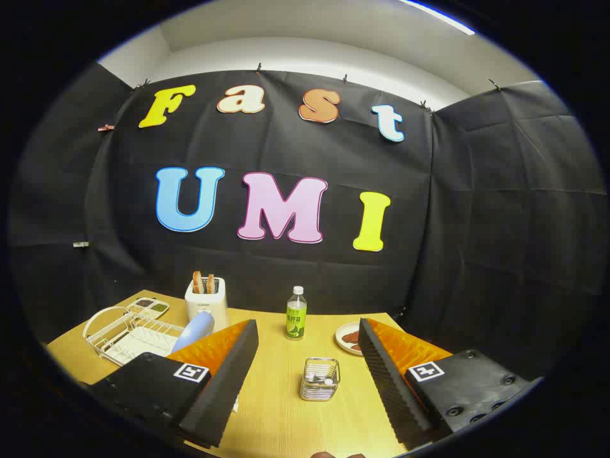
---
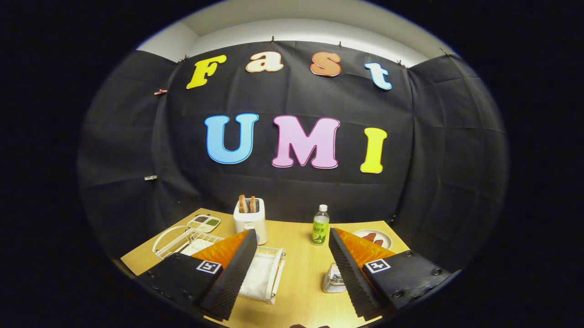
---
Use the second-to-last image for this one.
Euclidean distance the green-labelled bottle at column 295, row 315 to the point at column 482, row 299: 0.820 metres
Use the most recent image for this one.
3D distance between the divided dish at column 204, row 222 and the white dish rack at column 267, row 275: 0.436 metres
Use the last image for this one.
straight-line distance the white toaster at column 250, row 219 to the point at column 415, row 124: 1.157 metres
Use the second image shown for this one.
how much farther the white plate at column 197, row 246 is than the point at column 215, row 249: 0.320 metres
